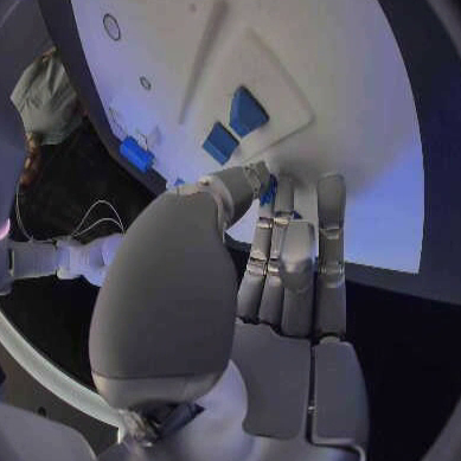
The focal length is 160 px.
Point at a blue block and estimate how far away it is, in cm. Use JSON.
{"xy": [247, 115], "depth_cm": 7.9}
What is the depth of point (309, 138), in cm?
8.8
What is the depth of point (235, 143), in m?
0.116
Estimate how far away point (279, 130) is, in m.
0.090
